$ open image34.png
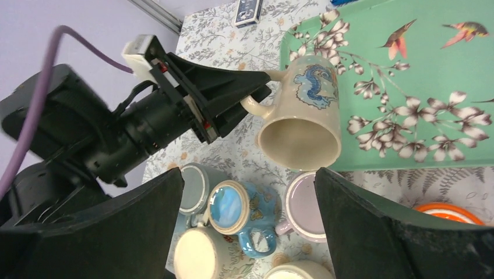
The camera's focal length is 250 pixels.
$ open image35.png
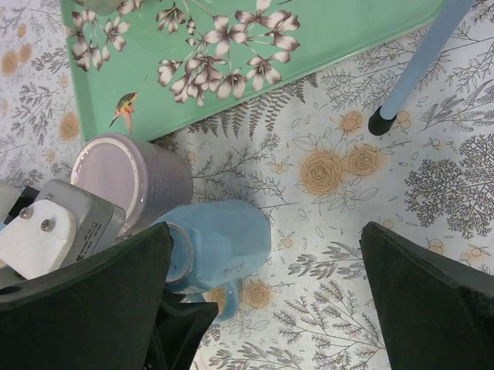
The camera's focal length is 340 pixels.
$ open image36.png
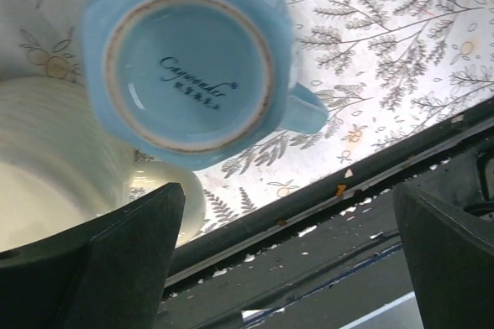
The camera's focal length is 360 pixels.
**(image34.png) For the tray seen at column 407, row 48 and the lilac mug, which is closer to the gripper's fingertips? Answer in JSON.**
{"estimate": "lilac mug"}

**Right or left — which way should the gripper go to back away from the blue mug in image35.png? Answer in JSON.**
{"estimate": "right"}

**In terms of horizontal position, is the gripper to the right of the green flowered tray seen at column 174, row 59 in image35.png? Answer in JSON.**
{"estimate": true}

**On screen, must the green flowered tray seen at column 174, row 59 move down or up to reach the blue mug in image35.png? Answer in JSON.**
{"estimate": "down"}

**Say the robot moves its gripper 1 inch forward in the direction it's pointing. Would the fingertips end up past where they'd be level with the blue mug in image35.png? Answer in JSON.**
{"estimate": false}

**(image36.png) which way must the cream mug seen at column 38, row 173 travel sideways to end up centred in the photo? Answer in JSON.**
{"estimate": "right"}

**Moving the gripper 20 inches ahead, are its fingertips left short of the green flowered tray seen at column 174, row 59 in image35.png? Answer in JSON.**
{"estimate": false}

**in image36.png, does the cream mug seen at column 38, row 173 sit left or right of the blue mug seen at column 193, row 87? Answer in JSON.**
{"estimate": "left"}

